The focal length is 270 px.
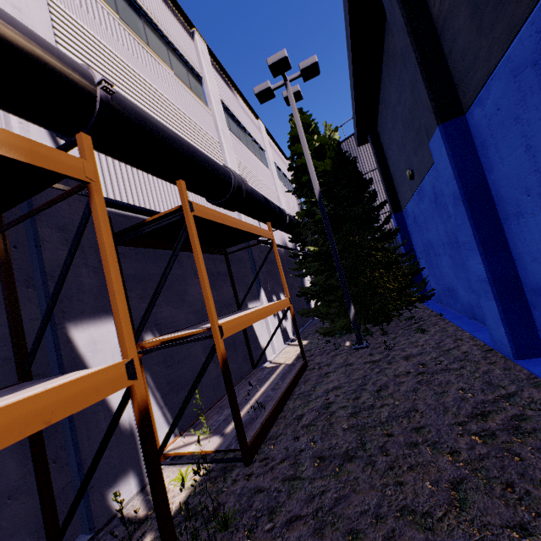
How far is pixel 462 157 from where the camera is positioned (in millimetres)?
5582

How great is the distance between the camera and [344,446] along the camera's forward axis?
412cm

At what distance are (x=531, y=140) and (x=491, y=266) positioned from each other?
7.97 feet

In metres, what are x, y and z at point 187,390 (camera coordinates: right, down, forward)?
(-1.89, 2.72, 6.14)

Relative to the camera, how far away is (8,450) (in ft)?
10.5

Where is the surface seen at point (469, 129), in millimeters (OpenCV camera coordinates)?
(4076, -2882, 5539)

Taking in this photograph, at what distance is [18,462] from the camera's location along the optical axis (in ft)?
10.7

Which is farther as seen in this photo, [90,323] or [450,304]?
[450,304]

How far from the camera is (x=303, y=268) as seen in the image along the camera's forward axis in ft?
49.6

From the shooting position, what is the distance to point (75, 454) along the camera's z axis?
3.67 m

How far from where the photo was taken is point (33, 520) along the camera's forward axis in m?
3.24

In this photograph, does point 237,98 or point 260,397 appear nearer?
point 260,397

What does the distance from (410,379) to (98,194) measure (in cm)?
647

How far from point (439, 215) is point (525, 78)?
18.6 ft

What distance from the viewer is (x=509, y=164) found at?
4.61m

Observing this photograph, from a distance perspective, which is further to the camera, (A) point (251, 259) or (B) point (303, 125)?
(B) point (303, 125)

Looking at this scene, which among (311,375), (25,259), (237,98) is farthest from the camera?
(237,98)

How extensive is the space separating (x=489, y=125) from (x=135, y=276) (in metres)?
7.31

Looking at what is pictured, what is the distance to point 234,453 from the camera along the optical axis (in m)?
4.72

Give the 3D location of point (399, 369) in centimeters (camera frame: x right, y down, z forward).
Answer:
(308, 237, 646)

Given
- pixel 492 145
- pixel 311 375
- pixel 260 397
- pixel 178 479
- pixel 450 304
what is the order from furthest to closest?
1. pixel 450 304
2. pixel 311 375
3. pixel 260 397
4. pixel 492 145
5. pixel 178 479

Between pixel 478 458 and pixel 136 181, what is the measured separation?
7.86 meters

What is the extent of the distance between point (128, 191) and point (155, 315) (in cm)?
287
